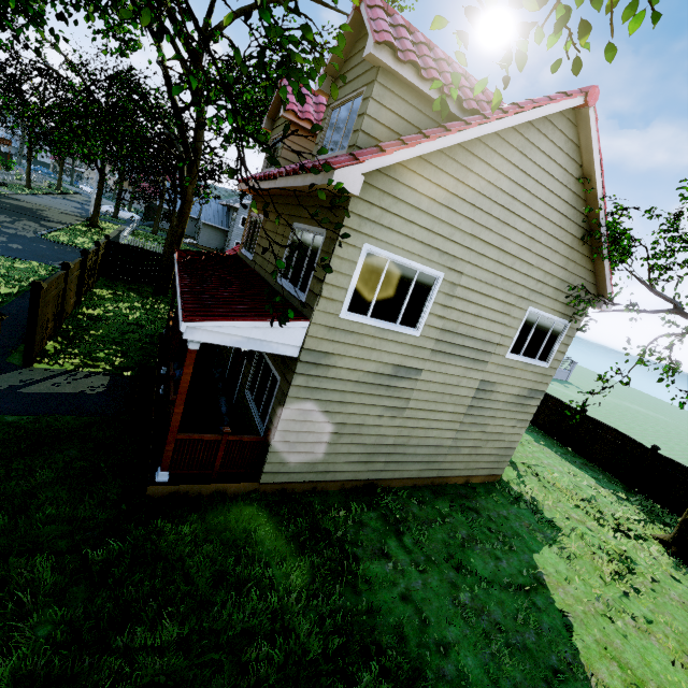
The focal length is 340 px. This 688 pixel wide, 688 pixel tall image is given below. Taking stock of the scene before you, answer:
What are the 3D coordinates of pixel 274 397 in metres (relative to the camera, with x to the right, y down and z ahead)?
(-1.41, 1.09, 7.02)

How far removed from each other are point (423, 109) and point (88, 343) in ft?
37.6

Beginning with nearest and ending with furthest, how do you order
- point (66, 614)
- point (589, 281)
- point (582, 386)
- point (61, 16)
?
point (66, 614) → point (61, 16) → point (589, 281) → point (582, 386)

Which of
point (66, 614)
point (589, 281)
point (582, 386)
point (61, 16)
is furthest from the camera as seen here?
point (582, 386)

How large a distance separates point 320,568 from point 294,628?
1.11m

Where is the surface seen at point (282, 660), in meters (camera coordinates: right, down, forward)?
(-0.79, 4.04, 4.39)

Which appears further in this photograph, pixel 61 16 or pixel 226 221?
pixel 226 221

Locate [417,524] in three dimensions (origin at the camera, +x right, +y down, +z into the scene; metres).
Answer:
(1.69, 4.12, 7.88)

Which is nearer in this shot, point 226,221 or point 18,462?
point 18,462

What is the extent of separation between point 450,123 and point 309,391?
5377mm

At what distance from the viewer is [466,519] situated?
8602mm

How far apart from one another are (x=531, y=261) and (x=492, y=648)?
7.50 metres

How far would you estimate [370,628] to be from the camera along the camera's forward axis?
5.25 meters

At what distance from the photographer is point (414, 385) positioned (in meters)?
7.86

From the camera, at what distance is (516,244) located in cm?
759

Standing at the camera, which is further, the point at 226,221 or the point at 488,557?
the point at 226,221

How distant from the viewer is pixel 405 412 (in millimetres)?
8062

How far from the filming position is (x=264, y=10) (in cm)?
331

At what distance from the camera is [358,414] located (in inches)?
294

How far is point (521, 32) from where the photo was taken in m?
2.90

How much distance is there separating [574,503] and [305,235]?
39.5 ft

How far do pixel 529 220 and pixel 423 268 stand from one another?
2.84 metres

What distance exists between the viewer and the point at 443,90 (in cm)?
587
